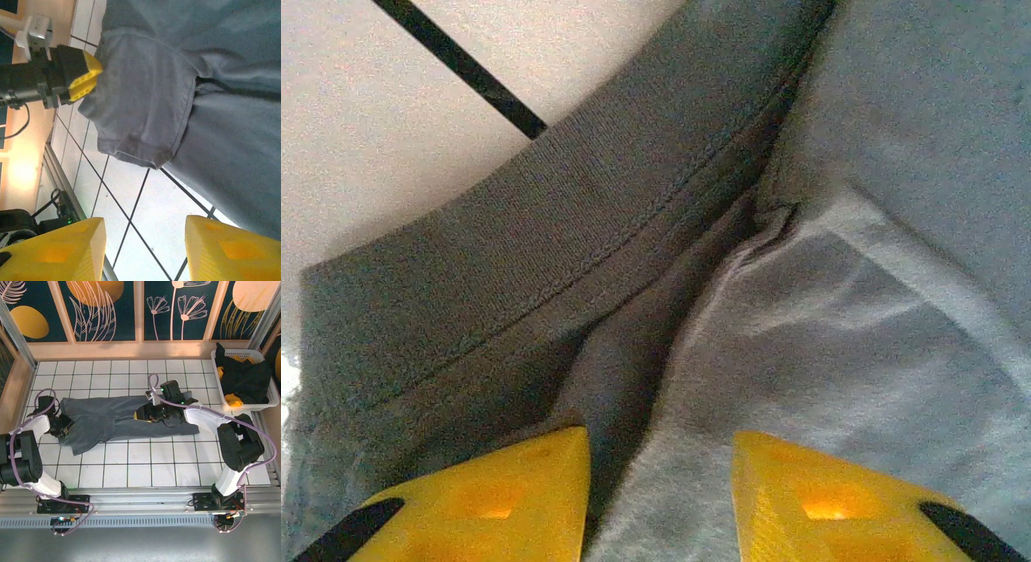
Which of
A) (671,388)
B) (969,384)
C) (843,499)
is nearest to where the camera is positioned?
(843,499)

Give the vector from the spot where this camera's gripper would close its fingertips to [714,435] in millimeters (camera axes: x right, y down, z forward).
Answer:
(12, -1, 8)

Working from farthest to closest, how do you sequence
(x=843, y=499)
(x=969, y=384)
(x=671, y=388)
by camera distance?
(x=969, y=384)
(x=671, y=388)
(x=843, y=499)

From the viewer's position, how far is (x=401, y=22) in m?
0.073

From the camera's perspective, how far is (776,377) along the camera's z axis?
106 mm

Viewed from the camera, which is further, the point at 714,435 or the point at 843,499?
the point at 714,435

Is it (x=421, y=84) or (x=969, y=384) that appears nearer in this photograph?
(x=421, y=84)

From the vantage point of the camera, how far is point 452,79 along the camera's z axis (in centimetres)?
7.8

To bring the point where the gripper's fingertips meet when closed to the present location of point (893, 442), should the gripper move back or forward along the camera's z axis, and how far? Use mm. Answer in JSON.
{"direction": "forward", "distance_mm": 30}

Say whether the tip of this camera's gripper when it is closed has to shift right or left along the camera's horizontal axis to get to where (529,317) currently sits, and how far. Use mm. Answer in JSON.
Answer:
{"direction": "left", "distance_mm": 25}

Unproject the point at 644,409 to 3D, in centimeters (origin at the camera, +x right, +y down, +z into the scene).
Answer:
(-0.2, 2.7, 9.8)

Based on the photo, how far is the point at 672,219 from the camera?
0.302 ft

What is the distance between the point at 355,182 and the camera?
77 mm

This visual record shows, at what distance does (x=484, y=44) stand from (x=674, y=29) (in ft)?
0.112

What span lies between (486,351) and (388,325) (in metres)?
0.017

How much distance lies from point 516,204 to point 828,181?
0.063m

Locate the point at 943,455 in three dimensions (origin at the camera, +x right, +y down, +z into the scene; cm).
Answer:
(8.3, 5.0, 13.2)

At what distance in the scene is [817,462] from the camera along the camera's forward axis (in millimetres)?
76

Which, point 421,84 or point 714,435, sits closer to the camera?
point 421,84

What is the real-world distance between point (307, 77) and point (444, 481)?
0.216ft

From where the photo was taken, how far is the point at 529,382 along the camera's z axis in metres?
0.090

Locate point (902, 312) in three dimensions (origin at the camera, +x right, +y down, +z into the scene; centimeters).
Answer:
(6.2, 0.7, 11.4)

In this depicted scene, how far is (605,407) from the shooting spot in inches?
3.67

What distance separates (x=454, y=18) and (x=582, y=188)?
0.034 m

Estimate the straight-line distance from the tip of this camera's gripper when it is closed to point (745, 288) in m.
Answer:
0.038

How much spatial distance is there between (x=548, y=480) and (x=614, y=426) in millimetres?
26

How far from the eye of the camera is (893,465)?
12.6 centimetres
